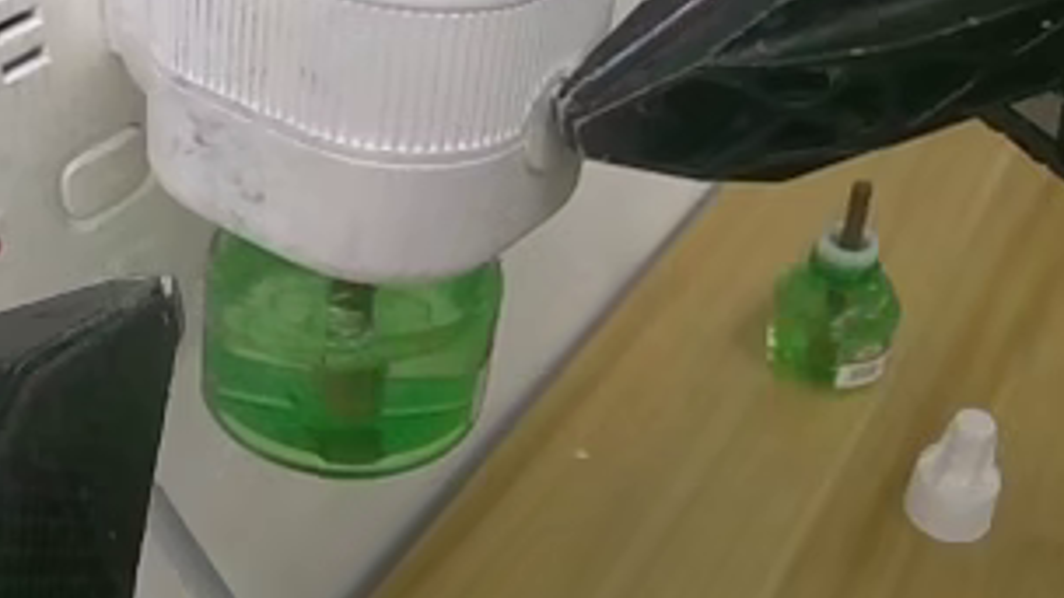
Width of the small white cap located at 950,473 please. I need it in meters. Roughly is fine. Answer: 0.03 meters
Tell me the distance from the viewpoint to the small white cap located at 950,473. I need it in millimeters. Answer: 432 millimeters
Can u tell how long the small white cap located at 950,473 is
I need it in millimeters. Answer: 44 millimeters
